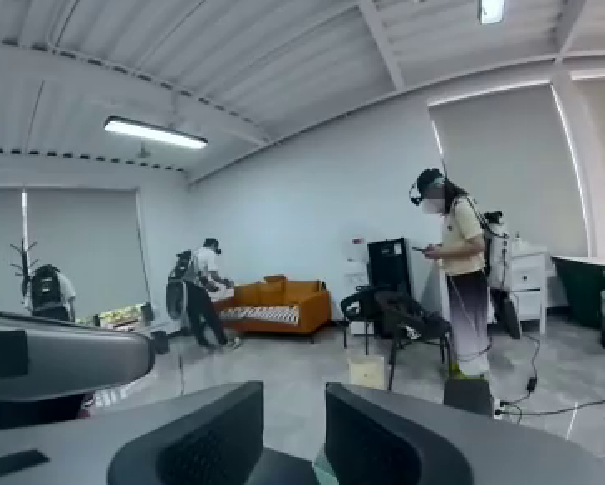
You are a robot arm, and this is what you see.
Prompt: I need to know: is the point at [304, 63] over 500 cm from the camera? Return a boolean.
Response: False

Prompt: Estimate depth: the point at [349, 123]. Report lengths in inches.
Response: Around 117.3 in.

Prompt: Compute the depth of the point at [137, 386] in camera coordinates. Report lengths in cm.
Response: I'd say 198.8 cm.

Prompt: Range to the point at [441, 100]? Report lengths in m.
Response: Depth: 2.481 m.

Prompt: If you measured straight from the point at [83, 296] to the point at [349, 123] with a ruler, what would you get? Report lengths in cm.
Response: Approximately 427.8 cm.

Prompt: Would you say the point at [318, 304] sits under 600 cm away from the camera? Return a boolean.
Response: True

